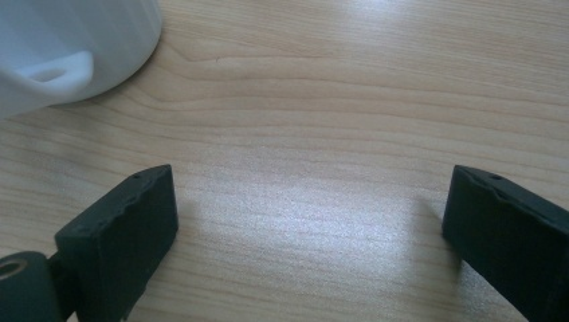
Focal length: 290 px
> how far away is the mug at column 61, row 40 from the point at column 79, row 59
Give it in inches.
0.3 inches.
> Depth of the mug at column 61, row 40 from the viewer?
A) 3.8 inches
B) 2.5 inches
C) 5.9 inches
A
> Tell me the distance from the viewpoint to the point at column 350, row 271.
A) 3.7 inches
B) 1.8 inches
A
> Straight-line distance, the point at column 524, row 73 to the point at column 177, row 122?
A) 8.8 inches
B) 4.2 inches
C) 6.1 inches
C
> What's the distance to the point at column 177, row 122 from the camera position?
A) 9.1 inches
B) 4.7 inches
C) 17.6 inches
B
> Out of the point at column 79, row 59 and the point at column 228, row 19, which is closer in?
A) the point at column 79, row 59
B) the point at column 228, row 19
A
> What depth would a depth sensor at the camera report for the point at column 524, row 73?
A) 7.4 inches
B) 5.2 inches
B
